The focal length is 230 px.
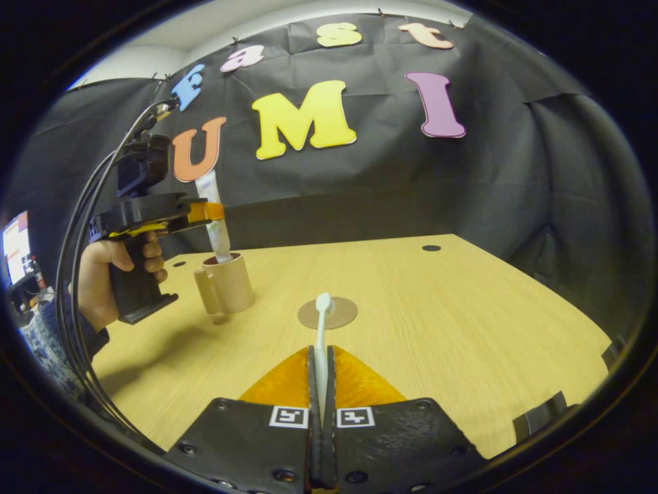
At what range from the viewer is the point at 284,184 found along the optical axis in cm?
67.9

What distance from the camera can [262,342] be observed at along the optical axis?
0.246 m

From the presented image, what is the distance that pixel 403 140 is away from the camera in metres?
0.548

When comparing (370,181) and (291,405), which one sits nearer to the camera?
(291,405)

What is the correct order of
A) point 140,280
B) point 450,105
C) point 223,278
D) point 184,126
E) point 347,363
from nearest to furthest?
point 347,363 → point 140,280 → point 223,278 → point 450,105 → point 184,126

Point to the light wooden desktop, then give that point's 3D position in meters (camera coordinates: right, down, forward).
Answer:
[467,309], at (0.194, 0.096, 0.251)

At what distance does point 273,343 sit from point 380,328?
13.5 centimetres

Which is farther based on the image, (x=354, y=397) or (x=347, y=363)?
(x=347, y=363)

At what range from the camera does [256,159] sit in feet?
2.240

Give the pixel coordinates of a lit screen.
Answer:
(16, 243)

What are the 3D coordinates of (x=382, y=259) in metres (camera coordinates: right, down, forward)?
(0.127, 0.032, 0.509)

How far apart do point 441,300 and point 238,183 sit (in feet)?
2.410

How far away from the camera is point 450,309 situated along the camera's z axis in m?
0.260

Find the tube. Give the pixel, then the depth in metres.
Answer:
(221, 243), 0.307 metres

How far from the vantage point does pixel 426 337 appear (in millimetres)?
218

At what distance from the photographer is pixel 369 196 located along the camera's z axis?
0.638 meters

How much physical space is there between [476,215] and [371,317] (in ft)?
1.755

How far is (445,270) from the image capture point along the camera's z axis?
385 millimetres

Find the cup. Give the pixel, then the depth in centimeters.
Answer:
(230, 285), 31.9 centimeters

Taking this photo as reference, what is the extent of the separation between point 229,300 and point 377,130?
632 mm

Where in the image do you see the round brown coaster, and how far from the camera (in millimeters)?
[340, 317], 289 millimeters

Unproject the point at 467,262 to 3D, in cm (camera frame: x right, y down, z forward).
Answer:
(29.7, 3.5, 40.5)
